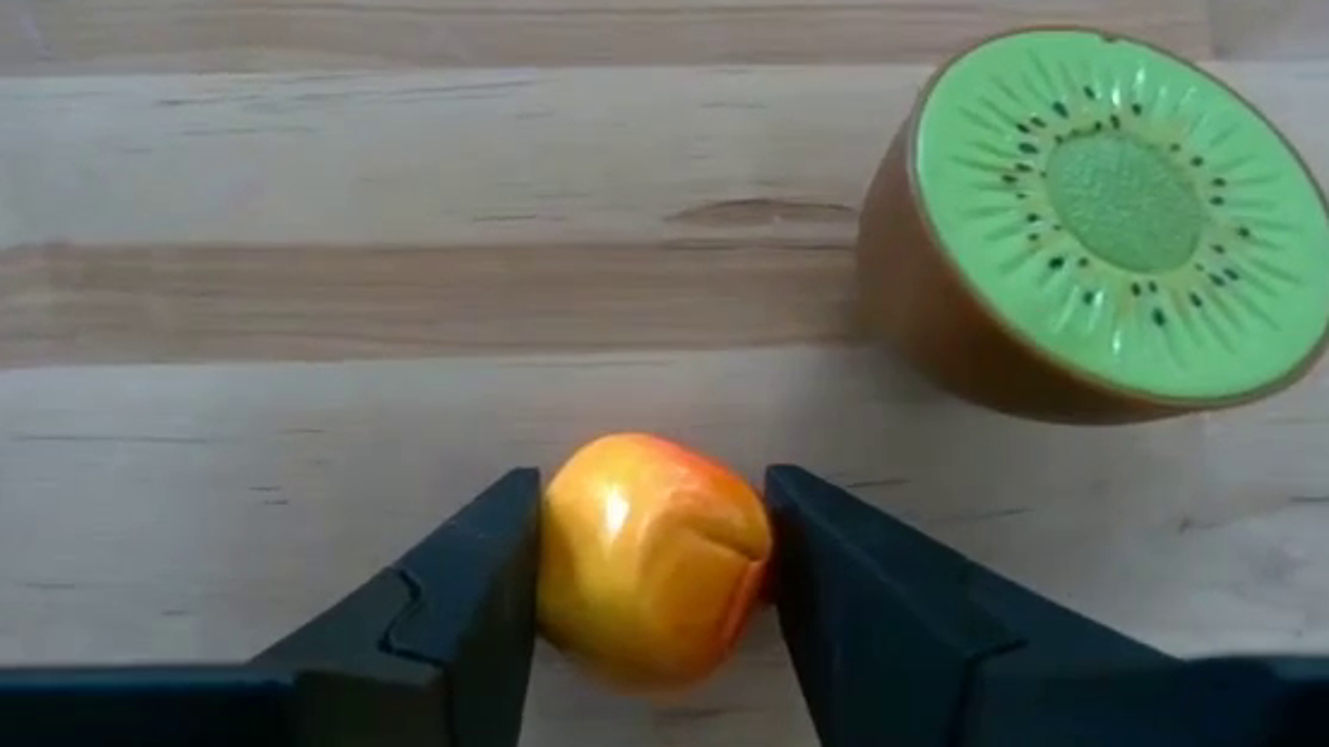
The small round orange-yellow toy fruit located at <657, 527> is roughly 2.6 centimeters across.
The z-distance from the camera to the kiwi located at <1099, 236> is 8.4 centimeters.
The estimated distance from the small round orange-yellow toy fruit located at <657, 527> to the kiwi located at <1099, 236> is 5.8 centimeters.
